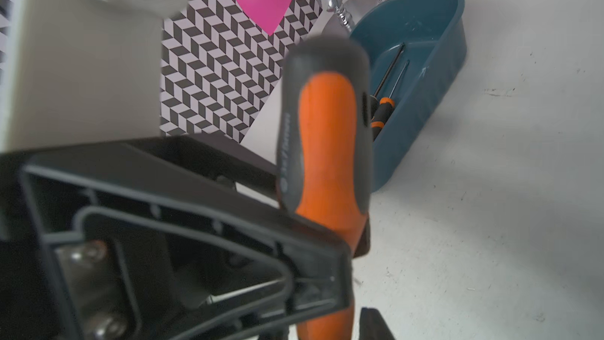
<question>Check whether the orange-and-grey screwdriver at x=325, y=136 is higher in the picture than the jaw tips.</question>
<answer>Yes.</answer>
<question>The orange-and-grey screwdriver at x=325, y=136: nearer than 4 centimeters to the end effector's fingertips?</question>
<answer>No.</answer>
